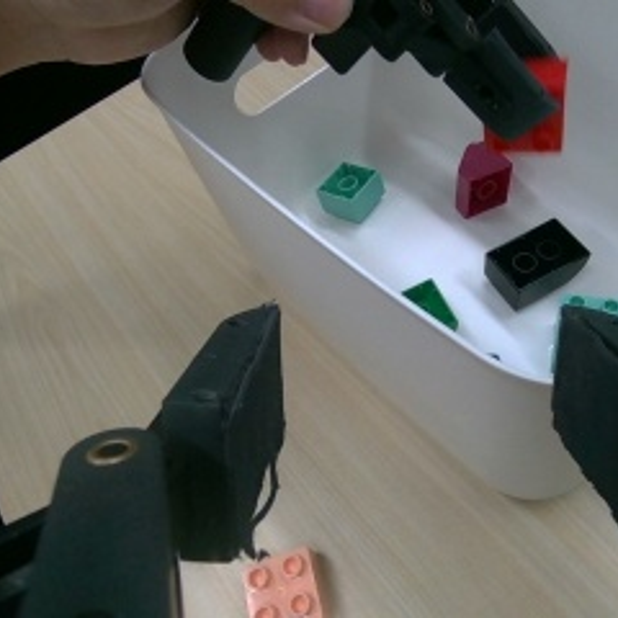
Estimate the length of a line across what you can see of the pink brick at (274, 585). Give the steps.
Physical span ~ 3.1 cm
Edges: (246, 589), (315, 581)
Apparent span = sqrt((315 - 246)**2 + (589 - 581)**2) = 69 px
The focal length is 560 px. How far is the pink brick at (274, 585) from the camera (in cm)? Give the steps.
Depth = focal length * physical span / apparent span = 560 * 3.1 / 69 = 25.2 cm
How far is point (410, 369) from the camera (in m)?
0.211
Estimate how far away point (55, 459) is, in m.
0.319
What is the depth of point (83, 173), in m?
0.459
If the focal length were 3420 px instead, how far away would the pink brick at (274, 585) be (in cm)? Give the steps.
Depth = focal length * physical span / apparent span = 3420 * 3.1 / 69 = 153.7 cm
